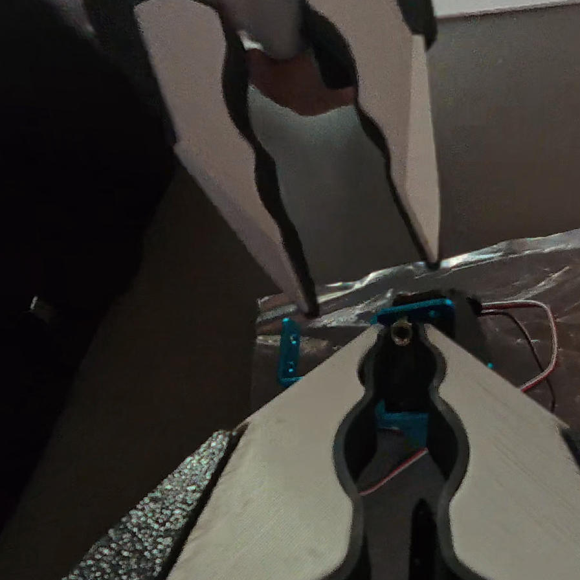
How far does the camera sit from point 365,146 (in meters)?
0.283

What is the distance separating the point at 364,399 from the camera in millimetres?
100

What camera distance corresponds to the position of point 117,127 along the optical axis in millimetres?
309

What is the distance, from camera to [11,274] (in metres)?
0.263

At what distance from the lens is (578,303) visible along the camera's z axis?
0.191m

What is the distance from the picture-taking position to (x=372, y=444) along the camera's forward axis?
0.337 feet

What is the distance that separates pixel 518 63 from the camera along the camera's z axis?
266mm

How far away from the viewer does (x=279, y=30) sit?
0.212 m

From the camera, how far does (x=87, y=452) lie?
26.3cm
